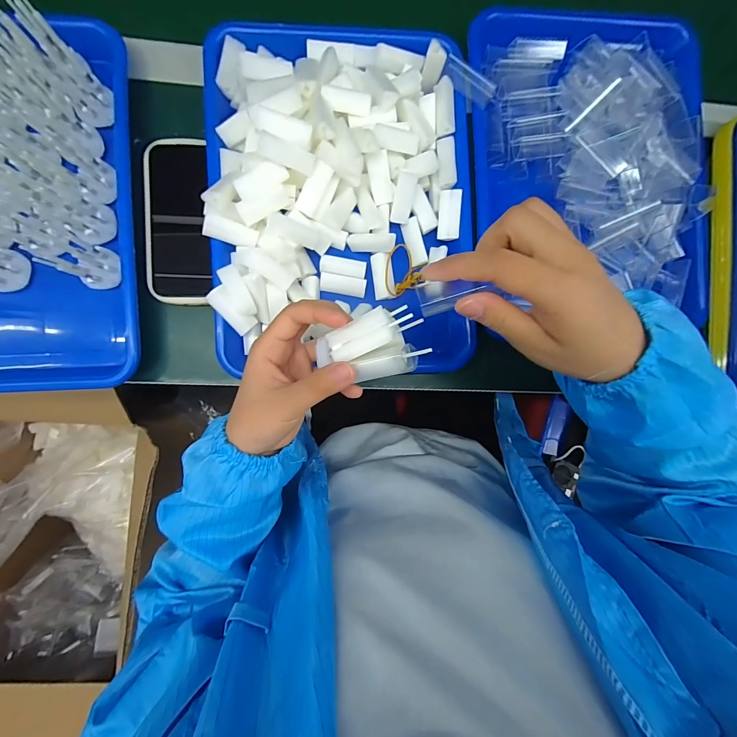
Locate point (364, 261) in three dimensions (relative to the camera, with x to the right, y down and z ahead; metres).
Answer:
(-0.004, -0.110, 0.347)

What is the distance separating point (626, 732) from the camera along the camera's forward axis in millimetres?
151

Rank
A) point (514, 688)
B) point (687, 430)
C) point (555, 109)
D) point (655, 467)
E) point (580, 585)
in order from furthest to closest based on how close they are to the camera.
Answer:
point (555, 109)
point (655, 467)
point (687, 430)
point (580, 585)
point (514, 688)

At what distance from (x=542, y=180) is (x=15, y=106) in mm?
500

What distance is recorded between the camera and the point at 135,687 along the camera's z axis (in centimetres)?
22.2

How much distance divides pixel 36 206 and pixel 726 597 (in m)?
0.586

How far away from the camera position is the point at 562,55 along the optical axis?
1.120 feet

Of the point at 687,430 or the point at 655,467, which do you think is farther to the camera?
the point at 655,467

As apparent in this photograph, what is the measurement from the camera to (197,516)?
26.4 cm

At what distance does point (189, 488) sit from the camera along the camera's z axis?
23.8 cm

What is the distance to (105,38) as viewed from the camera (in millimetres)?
304

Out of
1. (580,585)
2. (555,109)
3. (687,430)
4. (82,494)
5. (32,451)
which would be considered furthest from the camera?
(32,451)

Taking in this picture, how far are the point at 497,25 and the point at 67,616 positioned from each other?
1.153 meters

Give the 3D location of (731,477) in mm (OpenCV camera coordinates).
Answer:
(258, 77, 241)

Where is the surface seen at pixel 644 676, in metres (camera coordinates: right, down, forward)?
(0.138, 0.154, 0.170)

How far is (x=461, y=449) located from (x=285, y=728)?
1.157 ft

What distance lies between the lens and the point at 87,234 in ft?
1.010

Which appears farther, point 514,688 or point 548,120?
point 548,120

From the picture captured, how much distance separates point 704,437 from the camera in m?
0.233

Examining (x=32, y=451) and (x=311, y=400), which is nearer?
(x=311, y=400)

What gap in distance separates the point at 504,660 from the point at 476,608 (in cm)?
2.8

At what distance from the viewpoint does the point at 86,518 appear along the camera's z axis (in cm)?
65.3

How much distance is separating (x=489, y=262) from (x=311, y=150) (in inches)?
8.11
